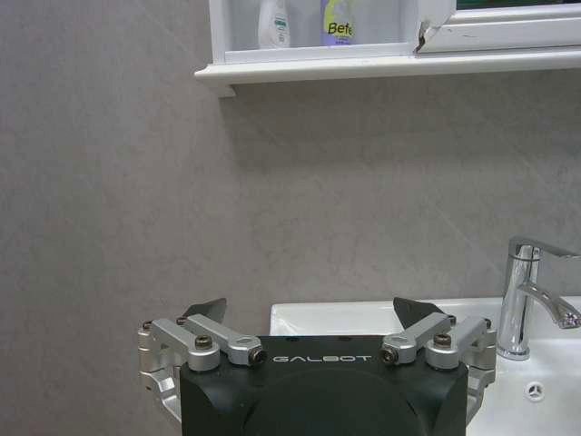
**Question:** What is the depth value of pixel (41, 29)?
[1] 0.931 metres
[2] 0.591 metres
**Answer:** 2

**Question:** Distance of pixel (455, 44) from the lens?
[1] 0.459 metres
[2] 1.522 metres
[3] 0.252 metres
[4] 0.836 metres
**Answer:** 1

**Question:** Camera distance of pixel (123, 391)?
[1] 1.186 metres
[2] 0.410 metres
[3] 2.015 metres
[4] 0.698 metres
**Answer:** 4

**Question:** Need depth of pixel (551, 22) from the camera.
[1] 0.448 metres
[2] 0.162 metres
[3] 0.270 metres
**Answer:** 1

**Question:** Distance of pixel (82, 15) from the lens?
[1] 0.584 metres
[2] 0.291 metres
**Answer:** 1

**Question:** What depth does the camera see pixel (536, 374) at?
[1] 0.739 metres
[2] 0.526 metres
**Answer:** 2

